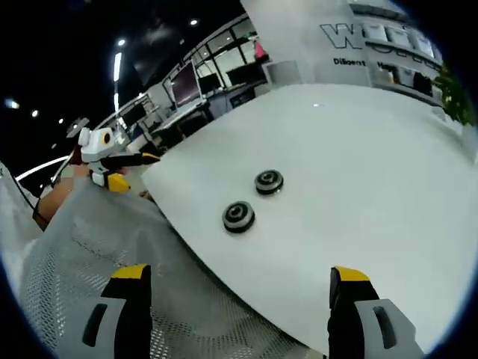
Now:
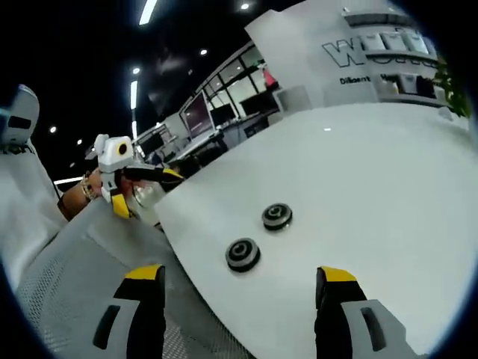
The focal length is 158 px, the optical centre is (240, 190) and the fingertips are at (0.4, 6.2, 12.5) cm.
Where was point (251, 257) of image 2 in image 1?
[247, 219]
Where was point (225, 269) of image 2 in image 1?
[222, 230]
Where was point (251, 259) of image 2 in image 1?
[247, 221]
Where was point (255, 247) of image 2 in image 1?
[250, 210]
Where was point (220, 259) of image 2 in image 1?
[217, 220]
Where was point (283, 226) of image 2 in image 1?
[274, 191]
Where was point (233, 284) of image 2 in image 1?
[231, 246]
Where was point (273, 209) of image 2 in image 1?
[266, 175]
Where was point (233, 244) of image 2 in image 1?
[229, 207]
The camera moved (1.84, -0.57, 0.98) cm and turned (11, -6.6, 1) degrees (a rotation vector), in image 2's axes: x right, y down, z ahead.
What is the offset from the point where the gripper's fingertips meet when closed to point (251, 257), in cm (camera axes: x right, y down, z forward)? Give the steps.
Match in image 1: (247, 219)
Lens distortion: small
Without the rotation = (247, 219) rotated by (-11, 6.6, -1) degrees = (267, 252)
Parallax in x = 267 - 251 = 16 px
Pixels from centre = 267 - 240 = 27 px
Depth = (focal length * move right - pixels from centre * move ahead) / parallax = (158 * 1.84 - 27 * 0.98) / 16 = (290.72 - 26.46) / 16 = 264.26 / 16 = 16.5 cm
Right of the camera: about 1.2 cm
Down from the camera: about 7.4 cm
Offset = (right, down, depth) - fingertips = (1.2, 7.4, 16.5) - (0.4, 6.2, 12.5) = (0.8, 1.2, 4.0) cm
Between the fingers? no
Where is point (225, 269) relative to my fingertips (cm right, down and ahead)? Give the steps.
Match in image 1: (222, 230)
Lens distortion: small
Without the rotation = (222, 230) rotated by (-11, 6.6, -1) degrees = (241, 264)
Parallax in x = 241 - 225 = 16 px
Pixels from centre = 241 - 240 = 1 px
Depth = (focal length * move right - pixels from centre * move ahead) / parallax = (158 * 1.84 - 1 * 0.98) / 16 = (290.72 - 0.98) / 16 = 289.74 / 16 = 18.1 cm
Right of the camera: about -1.9 cm
Down from the camera: about 9.9 cm
Offset = (right, down, depth) - fingertips = (-1.9, 9.9, 18.1) - (0.4, 6.2, 12.5) = (-2.3, 3.7, 5.6) cm
Between the fingers? no
